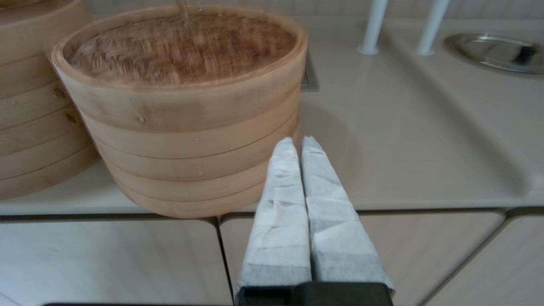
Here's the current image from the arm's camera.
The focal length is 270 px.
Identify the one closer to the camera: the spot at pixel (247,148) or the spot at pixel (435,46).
spot at pixel (247,148)
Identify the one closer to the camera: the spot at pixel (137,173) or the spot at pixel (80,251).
spot at pixel (137,173)
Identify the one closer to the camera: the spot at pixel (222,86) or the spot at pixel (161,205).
spot at pixel (222,86)
